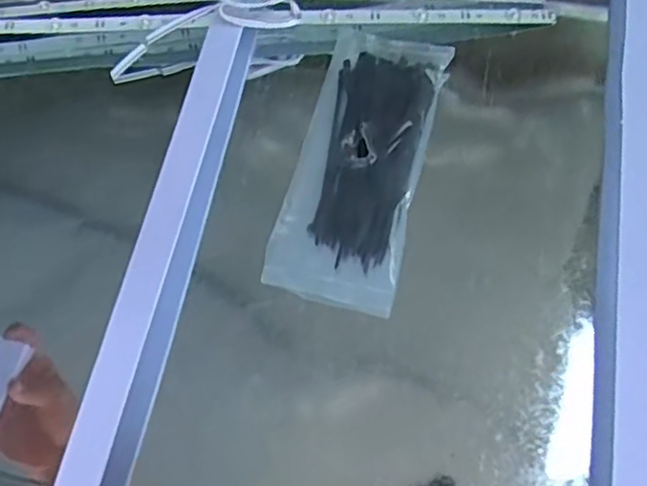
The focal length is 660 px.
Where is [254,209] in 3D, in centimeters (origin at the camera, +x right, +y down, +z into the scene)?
(-5.2, -2.6, 49.7)

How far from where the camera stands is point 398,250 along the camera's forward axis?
0.480m

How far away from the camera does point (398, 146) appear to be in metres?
0.492

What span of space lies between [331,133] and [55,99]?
111.0 centimetres

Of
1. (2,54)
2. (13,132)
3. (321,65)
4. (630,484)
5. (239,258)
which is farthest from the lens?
(13,132)

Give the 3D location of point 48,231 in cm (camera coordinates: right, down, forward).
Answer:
(-64.4, -2.6, 154.0)

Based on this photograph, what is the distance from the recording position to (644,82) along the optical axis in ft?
1.588

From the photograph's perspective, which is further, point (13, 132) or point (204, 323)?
point (13, 132)

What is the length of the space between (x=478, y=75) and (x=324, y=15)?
13.4cm

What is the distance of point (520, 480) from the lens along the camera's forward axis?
418 mm

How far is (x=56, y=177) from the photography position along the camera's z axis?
1.496m

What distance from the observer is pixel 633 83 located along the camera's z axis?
1.582ft

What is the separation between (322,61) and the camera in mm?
550

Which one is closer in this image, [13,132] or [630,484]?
[630,484]

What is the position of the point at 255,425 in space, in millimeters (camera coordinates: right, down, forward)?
(-47, 126, 455)

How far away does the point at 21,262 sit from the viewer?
156.3 centimetres

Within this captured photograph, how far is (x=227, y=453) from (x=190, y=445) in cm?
2.6

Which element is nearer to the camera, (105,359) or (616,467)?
(616,467)

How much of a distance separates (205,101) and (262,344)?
194 millimetres

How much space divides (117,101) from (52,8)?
0.912 meters

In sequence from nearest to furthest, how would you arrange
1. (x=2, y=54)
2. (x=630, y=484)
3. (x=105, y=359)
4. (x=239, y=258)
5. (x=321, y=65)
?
(x=630, y=484), (x=105, y=359), (x=239, y=258), (x=321, y=65), (x=2, y=54)

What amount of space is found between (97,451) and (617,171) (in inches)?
15.88

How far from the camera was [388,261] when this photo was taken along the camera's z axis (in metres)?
0.475
